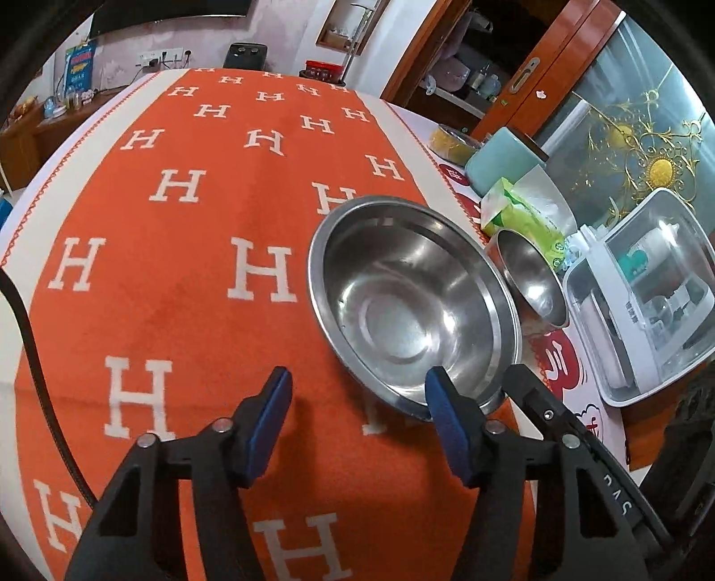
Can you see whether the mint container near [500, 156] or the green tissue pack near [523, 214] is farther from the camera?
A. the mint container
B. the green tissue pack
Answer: A.
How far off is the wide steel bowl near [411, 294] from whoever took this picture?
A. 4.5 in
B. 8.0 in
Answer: B.
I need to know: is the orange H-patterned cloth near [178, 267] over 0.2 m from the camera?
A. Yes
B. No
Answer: B.
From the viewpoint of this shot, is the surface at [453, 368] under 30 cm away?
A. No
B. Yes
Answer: B.
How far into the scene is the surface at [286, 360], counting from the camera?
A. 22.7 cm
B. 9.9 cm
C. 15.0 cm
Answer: C.
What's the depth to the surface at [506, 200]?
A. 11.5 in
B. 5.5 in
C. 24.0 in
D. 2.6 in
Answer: A.
